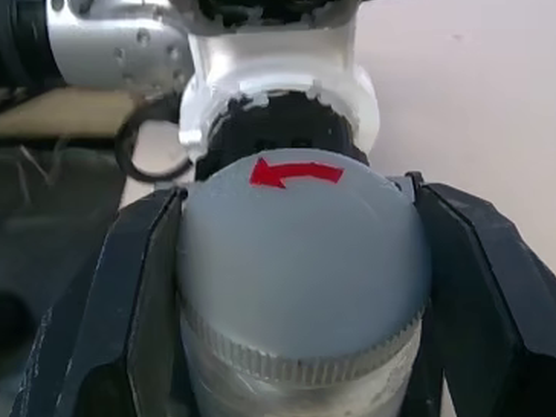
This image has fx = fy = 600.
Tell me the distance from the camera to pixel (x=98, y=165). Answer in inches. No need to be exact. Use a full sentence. From the look of it, pixel (x=98, y=165) is 47 inches from the camera.
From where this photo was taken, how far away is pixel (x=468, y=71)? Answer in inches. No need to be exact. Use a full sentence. Seen from the camera, pixel (x=468, y=71) lies at a depth of 17 inches.
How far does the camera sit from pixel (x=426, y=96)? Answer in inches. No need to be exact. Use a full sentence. The distance between the lens and pixel (x=426, y=96) is 17 inches.
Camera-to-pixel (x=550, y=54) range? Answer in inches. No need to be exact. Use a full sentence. The distance from the camera to pixel (x=550, y=54) is 18 inches.
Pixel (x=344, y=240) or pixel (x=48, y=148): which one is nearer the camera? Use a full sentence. Checking pixel (x=344, y=240) against pixel (x=48, y=148), the one with less depth is pixel (x=344, y=240).
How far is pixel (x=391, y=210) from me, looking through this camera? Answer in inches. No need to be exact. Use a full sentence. The camera is separated from pixel (x=391, y=210) by 5 inches.
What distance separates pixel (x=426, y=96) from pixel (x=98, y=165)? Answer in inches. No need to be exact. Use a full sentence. Going straight from pixel (x=426, y=96) to pixel (x=98, y=165) covers 35 inches.
